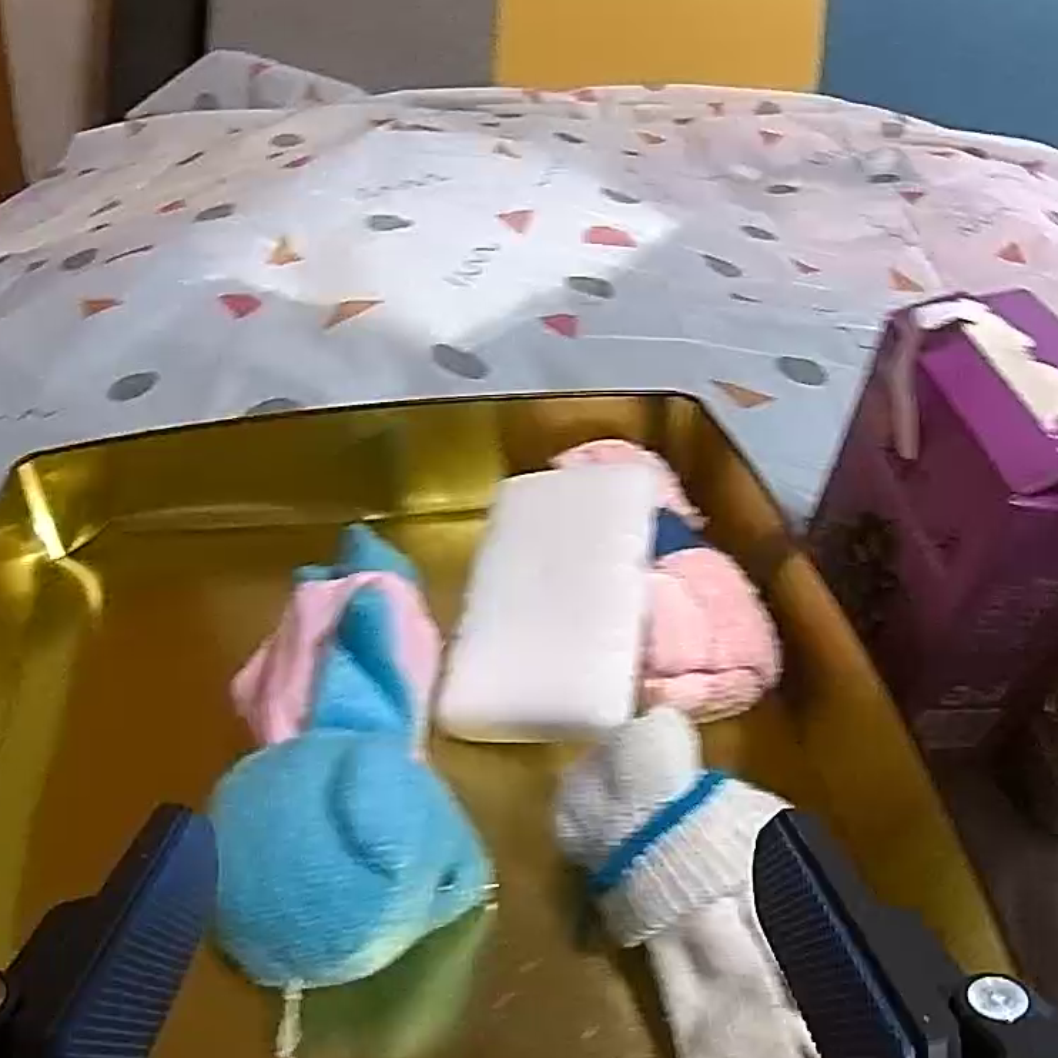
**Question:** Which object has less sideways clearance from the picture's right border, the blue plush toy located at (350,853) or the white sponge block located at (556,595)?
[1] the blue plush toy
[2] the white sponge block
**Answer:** 2

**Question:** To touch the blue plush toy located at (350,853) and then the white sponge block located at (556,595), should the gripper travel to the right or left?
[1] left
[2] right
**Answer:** 2

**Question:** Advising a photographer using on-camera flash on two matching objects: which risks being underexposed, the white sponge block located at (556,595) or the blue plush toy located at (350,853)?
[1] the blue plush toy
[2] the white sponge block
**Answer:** 2

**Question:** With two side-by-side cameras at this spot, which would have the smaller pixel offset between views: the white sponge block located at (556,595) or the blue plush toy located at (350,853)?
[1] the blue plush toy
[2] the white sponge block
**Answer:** 2

